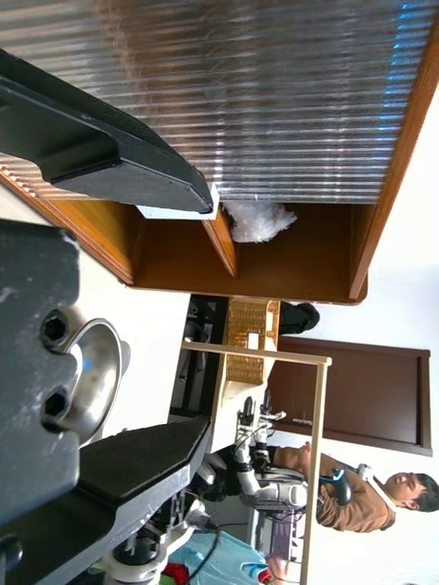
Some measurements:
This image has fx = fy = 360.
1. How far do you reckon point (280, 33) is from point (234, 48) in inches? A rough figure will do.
1 in
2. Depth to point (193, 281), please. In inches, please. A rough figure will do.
20 in
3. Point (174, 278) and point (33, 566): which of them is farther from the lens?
Point (174, 278)
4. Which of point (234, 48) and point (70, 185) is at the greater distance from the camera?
Point (234, 48)
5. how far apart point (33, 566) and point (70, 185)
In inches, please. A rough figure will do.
3 in
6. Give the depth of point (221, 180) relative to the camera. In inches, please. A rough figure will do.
10 in
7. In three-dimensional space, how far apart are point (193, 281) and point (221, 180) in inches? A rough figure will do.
10 in
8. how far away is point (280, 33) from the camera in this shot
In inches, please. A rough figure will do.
7 in
